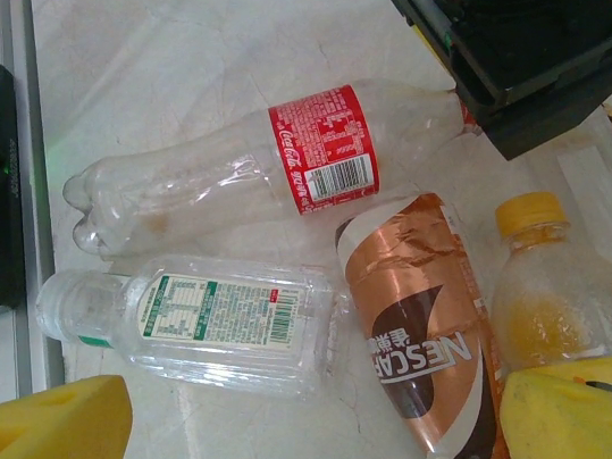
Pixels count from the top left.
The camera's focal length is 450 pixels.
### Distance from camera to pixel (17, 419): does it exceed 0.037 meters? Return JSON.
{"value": true}

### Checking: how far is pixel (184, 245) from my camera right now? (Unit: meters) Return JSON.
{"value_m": 0.277}

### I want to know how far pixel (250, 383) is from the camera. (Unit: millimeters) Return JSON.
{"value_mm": 185}

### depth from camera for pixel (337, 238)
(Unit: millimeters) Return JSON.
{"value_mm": 216}

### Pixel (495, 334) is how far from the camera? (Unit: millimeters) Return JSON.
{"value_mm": 197}

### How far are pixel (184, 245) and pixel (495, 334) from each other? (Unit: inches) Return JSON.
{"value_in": 7.2}

